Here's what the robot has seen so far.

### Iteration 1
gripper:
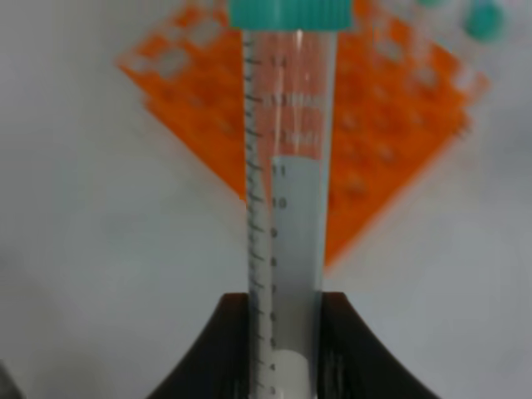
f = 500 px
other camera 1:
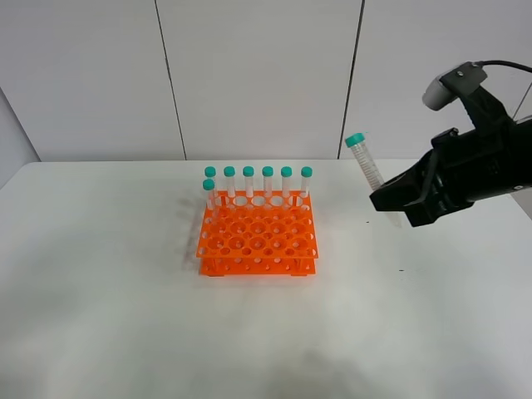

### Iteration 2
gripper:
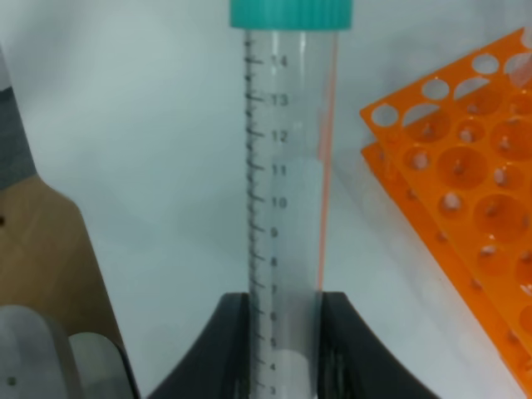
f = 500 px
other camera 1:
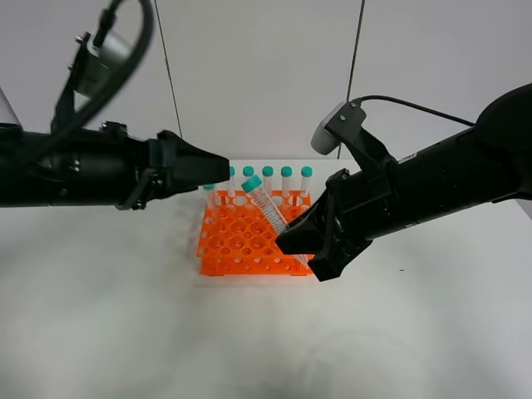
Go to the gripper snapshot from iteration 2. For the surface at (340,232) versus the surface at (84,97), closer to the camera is the surface at (340,232).
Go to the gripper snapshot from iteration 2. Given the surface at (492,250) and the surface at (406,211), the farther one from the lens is the surface at (406,211).
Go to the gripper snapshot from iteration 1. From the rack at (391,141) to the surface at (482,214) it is 0.09 metres.
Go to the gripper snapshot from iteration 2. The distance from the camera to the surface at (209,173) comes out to 0.39 metres.
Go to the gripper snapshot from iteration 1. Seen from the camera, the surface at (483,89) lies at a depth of 0.40 metres.
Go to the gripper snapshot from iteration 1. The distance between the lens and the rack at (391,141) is 0.36 metres.
